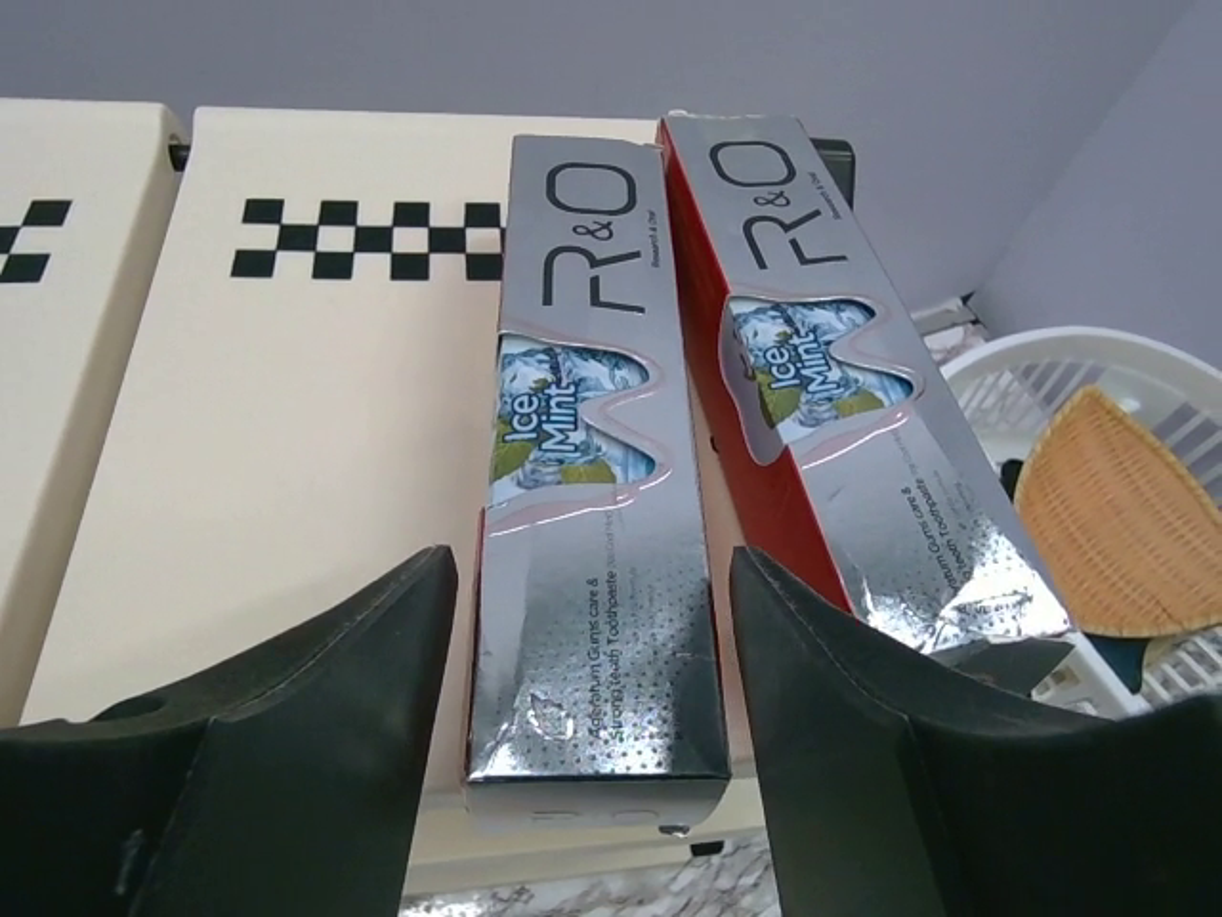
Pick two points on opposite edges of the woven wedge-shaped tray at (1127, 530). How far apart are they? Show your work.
True size ≈ 21.3 cm
Edges: (1064, 405), (1181, 633)
Apparent size = √((1181 - 1064)² + (633 - 405)²) = 256 px
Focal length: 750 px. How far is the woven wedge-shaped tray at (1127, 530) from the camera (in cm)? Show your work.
Depth = focal length · true size / apparent size = 750 · 21.3 / 256 = 62.4 cm
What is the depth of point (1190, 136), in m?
0.659
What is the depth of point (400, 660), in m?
0.120
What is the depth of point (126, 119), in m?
0.264
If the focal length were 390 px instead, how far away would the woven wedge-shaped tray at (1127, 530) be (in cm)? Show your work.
Depth = focal length · true size / apparent size = 390 · 21.3 / 256 = 32.4 cm
